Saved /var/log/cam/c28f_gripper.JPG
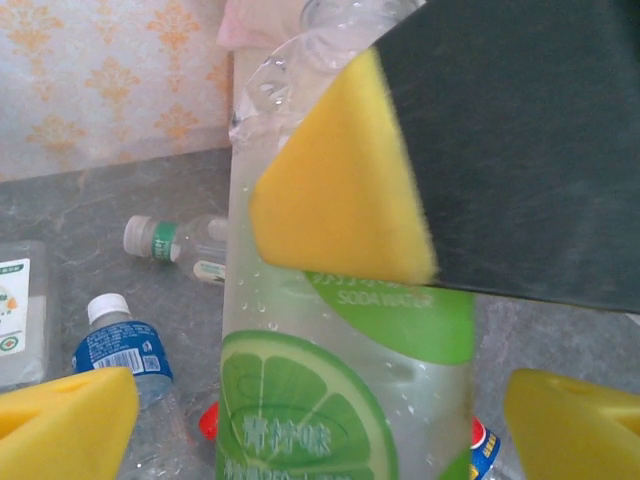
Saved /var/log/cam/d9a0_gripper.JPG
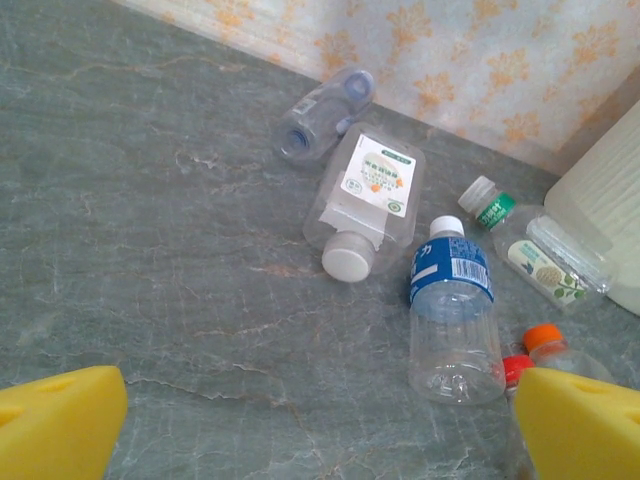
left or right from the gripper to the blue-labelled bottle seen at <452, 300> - right
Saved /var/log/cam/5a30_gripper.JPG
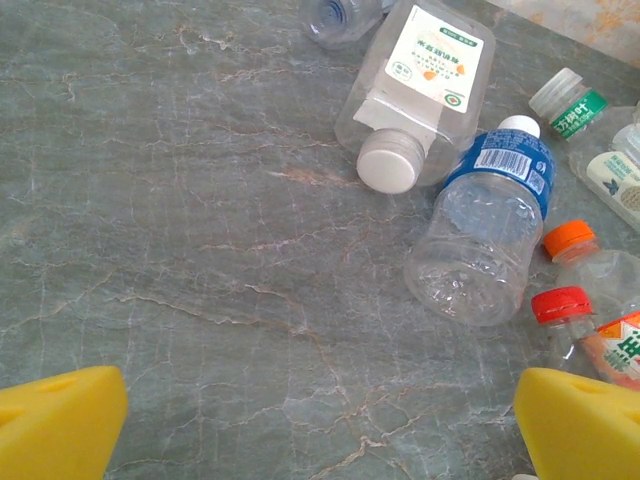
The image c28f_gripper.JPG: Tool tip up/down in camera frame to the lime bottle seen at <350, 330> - up
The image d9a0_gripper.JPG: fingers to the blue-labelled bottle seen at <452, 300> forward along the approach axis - 0.169m
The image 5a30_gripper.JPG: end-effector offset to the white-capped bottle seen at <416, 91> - right by 0.061m, up by 0.049m, forward by 0.200m
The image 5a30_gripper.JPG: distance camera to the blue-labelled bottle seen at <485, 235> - 0.217m
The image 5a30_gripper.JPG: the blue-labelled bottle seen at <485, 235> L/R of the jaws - right
